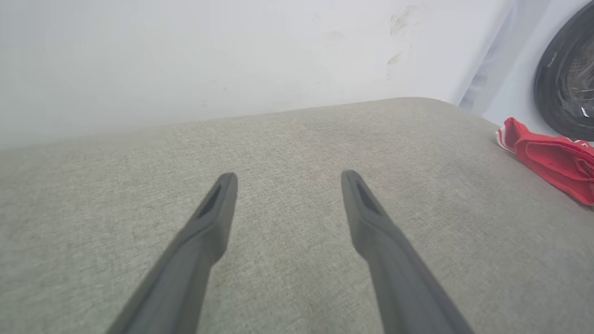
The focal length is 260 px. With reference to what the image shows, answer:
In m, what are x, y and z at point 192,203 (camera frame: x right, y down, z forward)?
(-0.074, 0.026, 0.190)

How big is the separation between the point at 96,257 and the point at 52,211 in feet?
0.186

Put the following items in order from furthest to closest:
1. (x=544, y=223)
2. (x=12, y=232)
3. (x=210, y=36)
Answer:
(x=210, y=36) → (x=544, y=223) → (x=12, y=232)

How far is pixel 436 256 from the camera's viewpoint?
181mm

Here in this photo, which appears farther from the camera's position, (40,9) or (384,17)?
(384,17)

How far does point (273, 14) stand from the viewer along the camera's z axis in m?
0.454

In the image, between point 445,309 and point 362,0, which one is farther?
point 362,0

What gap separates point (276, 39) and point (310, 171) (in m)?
0.345

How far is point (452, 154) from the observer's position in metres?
0.308

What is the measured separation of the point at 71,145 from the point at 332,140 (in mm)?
254

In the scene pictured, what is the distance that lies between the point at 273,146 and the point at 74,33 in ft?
1.028

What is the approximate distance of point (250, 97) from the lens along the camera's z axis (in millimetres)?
523

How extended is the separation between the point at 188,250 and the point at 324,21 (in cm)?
54.6

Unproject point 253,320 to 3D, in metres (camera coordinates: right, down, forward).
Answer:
(-0.022, 0.077, 0.134)

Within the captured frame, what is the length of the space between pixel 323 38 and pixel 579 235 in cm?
49.4

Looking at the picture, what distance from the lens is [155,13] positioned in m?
0.365

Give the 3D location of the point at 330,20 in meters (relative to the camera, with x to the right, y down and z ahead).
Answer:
(0.066, -0.295, 0.516)

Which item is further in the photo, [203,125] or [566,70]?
[566,70]

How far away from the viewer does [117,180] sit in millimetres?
201

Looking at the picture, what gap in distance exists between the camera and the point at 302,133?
30.7 cm

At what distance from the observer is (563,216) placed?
9.82 inches

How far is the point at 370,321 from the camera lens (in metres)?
0.141

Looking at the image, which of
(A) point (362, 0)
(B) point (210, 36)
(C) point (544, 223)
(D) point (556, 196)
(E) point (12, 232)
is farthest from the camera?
(A) point (362, 0)
